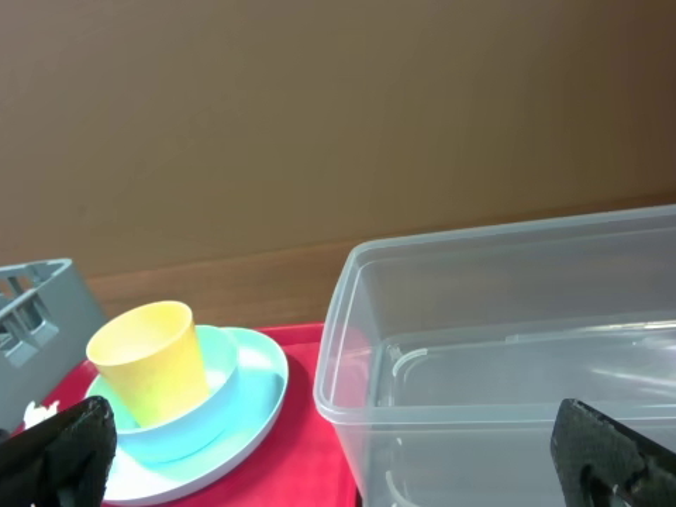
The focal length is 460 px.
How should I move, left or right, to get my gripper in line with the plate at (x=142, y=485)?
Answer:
Left
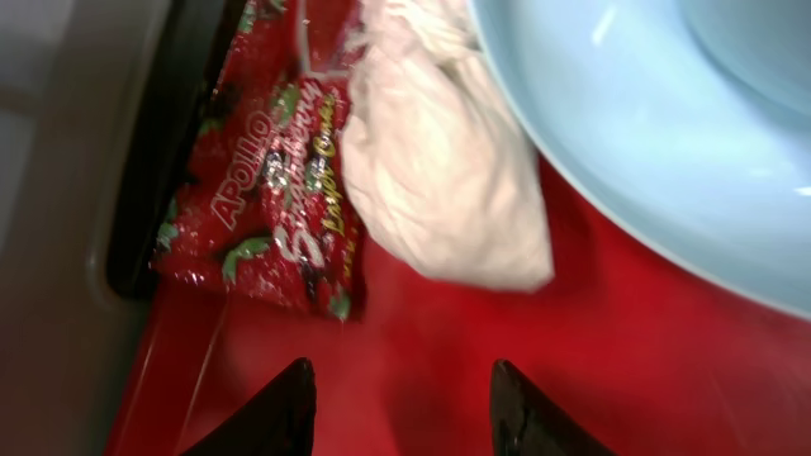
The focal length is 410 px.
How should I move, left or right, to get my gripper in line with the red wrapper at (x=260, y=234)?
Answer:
Left
